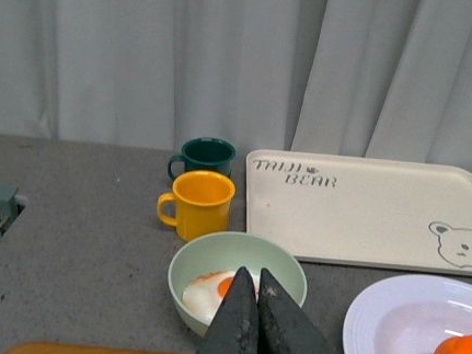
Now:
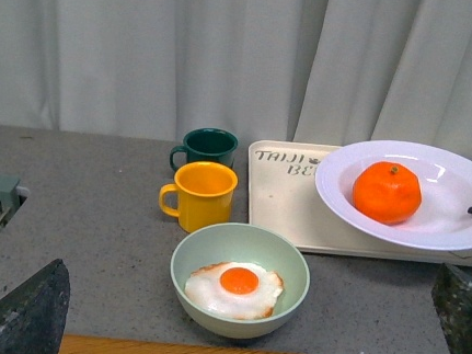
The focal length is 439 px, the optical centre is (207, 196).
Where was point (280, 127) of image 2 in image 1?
[278, 136]
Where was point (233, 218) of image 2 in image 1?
[231, 227]
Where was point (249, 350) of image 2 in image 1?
out of view
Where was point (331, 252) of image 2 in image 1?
[329, 261]
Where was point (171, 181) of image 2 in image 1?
[169, 190]
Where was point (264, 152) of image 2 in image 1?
[262, 162]
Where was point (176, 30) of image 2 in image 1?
[175, 40]
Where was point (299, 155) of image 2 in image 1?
[297, 164]
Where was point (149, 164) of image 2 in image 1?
[147, 174]
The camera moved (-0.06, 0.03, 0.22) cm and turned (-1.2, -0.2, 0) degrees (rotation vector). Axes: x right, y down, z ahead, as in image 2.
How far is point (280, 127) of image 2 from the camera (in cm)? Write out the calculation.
Match in image 1: (278, 136)
Lens distortion: small
Without the rotation = (278, 136) rotated by (1.2, 0.2, 0) degrees = (280, 127)
Parallax in x = 280 − 280 = 0 px, too small to triangulate
Depth ≈ 73.3 cm
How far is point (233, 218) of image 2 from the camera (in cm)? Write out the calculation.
Match in image 1: (231, 227)
Lens distortion: small
Without the rotation = (231, 227) rotated by (1.2, 0.2, 0) degrees = (233, 218)
Parallax in x = 233 − 233 = 0 px, too small to triangulate
Depth ≈ 59.1 cm
